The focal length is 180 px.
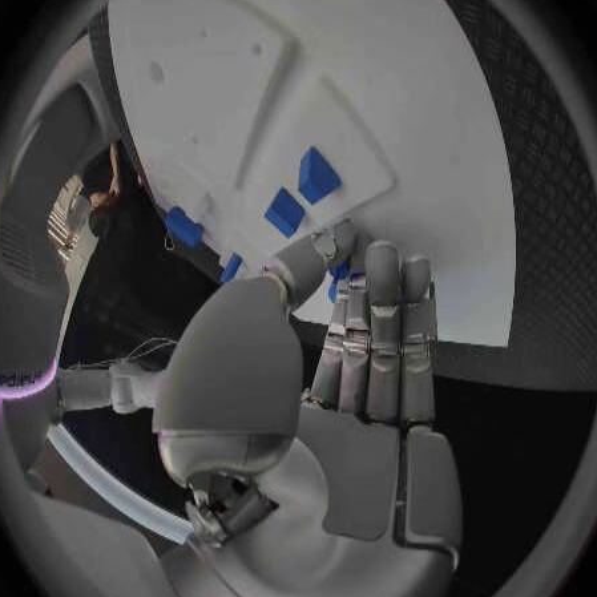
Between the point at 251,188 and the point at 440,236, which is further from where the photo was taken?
the point at 251,188

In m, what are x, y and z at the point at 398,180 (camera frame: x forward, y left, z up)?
(0.075, -0.049, 0.047)

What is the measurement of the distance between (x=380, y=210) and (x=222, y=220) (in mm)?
189

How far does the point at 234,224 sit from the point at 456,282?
0.223m

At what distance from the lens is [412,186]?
0.240ft

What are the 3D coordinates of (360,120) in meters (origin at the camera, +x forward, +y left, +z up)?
(0.062, -0.026, 0.062)

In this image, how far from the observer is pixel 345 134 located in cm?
6.5

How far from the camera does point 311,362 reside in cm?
127.0

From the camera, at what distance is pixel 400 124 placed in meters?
0.055

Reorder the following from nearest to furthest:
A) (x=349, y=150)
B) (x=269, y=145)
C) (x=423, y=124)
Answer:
(x=423, y=124) < (x=349, y=150) < (x=269, y=145)

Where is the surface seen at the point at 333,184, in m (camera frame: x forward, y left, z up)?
(0.081, -0.016, 0.044)

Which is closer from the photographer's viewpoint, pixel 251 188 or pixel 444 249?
pixel 444 249

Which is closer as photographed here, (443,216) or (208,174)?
(443,216)

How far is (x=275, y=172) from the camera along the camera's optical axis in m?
0.103

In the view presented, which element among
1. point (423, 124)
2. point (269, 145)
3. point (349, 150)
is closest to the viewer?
point (423, 124)

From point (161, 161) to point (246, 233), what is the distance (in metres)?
0.130

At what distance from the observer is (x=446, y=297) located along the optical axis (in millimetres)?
117

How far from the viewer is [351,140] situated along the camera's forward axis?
6.5cm

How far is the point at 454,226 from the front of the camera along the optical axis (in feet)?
0.242

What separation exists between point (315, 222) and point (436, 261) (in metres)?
0.085

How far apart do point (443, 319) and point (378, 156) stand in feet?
0.463

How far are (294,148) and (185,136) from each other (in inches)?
3.92

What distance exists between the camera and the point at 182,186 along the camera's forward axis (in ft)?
0.595
